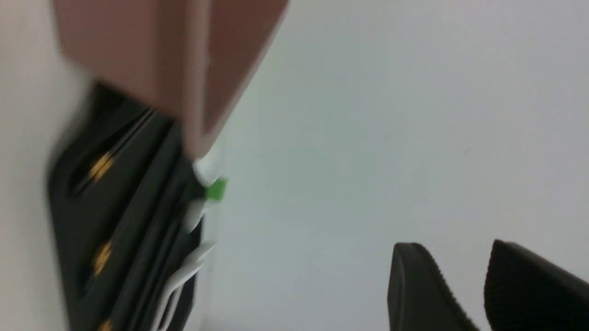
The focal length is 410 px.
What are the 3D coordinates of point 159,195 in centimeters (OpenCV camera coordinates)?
(-15.6, 2.8, 47.4)

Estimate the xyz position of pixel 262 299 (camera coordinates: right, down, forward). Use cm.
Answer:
(-6.8, 25.8, 83.4)

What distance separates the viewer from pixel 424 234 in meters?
0.706

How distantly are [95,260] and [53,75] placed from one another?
0.167 m

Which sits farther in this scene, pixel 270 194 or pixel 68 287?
pixel 270 194

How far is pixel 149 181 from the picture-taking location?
0.428 m

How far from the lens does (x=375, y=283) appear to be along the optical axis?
770mm

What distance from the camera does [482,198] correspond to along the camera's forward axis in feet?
2.163

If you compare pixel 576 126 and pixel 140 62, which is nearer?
pixel 140 62

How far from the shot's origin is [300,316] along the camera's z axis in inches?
32.82

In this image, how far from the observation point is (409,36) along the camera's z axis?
57.1 cm

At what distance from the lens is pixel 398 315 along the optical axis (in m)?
0.102

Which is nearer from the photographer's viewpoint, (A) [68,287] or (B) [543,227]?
(A) [68,287]

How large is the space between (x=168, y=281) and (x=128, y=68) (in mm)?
431

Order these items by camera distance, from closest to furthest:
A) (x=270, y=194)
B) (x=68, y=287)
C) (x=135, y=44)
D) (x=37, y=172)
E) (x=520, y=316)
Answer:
(x=520, y=316), (x=135, y=44), (x=37, y=172), (x=68, y=287), (x=270, y=194)

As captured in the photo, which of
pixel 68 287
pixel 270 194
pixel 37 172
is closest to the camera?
pixel 37 172

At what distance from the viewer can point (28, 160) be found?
24.2 cm

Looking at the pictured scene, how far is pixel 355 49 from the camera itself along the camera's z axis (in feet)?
1.944

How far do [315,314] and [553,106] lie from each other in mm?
550

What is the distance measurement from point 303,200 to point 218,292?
0.289 meters

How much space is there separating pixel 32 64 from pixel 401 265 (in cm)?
22.3

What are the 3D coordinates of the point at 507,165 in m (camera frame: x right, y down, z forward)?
(0.317, -0.008, 0.629)

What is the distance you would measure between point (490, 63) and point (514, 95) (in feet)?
0.195
